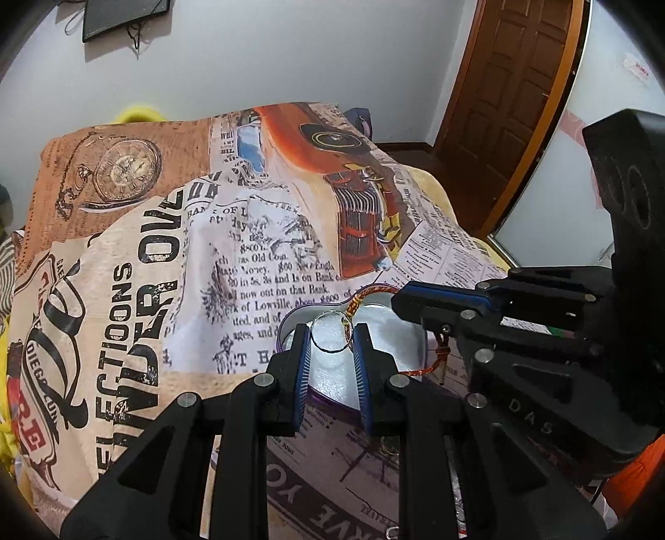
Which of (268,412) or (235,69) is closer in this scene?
(268,412)

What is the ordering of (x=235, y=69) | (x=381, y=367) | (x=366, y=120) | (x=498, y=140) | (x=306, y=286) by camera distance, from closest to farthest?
(x=381, y=367)
(x=306, y=286)
(x=235, y=69)
(x=366, y=120)
(x=498, y=140)

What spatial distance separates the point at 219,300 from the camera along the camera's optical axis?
0.175m

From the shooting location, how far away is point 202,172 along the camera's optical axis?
34.2cm

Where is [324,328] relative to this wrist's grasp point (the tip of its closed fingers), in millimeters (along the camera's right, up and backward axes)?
(-5, -4, -32)

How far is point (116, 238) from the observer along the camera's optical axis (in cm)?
17.3

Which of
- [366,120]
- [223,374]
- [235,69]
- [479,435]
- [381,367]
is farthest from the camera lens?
[366,120]

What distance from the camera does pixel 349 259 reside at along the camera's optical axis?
0.240 metres

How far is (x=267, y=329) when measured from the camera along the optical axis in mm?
183

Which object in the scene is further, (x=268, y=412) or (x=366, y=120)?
(x=366, y=120)

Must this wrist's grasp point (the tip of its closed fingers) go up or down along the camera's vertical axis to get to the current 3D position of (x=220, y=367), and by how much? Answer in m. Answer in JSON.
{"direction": "down", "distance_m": 0.033}

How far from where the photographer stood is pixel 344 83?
1179mm

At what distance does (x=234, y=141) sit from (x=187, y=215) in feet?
1.210

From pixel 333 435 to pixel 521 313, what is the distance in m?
0.133

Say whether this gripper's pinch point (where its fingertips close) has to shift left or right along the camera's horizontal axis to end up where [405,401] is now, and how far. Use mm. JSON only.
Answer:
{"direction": "right", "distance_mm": 22}

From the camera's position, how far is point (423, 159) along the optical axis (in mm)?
1823

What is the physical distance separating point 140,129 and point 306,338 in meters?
0.589

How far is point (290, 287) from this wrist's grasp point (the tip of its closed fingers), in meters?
0.083

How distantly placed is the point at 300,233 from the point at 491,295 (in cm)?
16.8

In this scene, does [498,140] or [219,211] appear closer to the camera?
[219,211]

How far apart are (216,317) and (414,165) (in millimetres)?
1858

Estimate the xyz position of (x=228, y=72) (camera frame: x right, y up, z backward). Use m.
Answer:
(-0.479, 0.892, -0.836)

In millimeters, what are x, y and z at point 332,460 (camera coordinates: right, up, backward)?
(-1, -119, -126)

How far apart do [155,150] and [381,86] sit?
148.3 centimetres

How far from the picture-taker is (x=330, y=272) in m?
0.227

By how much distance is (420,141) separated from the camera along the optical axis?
1.871 m

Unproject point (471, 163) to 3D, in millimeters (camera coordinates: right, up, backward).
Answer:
(1025, 776, -1589)
